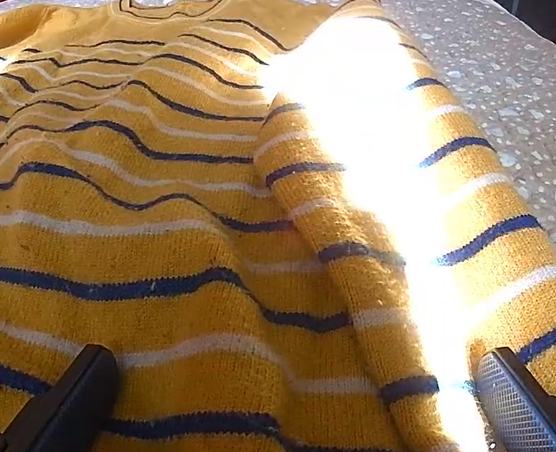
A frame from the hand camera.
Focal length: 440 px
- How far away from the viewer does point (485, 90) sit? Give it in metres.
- About 0.285 m
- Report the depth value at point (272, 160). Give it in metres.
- About 0.168 m
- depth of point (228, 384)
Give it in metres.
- About 0.102 m
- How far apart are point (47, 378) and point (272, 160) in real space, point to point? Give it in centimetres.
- About 11.2 cm
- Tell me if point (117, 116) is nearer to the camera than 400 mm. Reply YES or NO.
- YES
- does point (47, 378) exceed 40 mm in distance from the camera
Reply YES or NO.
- YES
